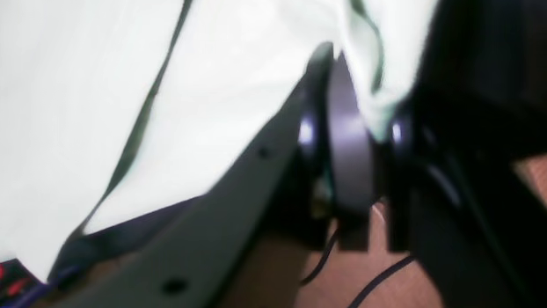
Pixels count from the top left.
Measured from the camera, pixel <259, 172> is 82 millimetres away.
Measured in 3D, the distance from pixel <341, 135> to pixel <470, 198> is 30 millimetres.
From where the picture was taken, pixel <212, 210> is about 74 millimetres away.
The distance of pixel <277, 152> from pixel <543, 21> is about 64 millimetres.
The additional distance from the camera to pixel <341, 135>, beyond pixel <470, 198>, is 23 millimetres.
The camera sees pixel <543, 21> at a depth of 93 millimetres.
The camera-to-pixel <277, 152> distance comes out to 86 millimetres.
